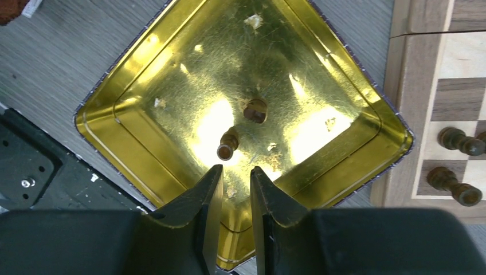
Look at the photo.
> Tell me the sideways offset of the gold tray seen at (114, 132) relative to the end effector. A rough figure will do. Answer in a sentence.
The side-to-side move that centers the gripper on the gold tray seen at (114, 132) is 4 in to the left.
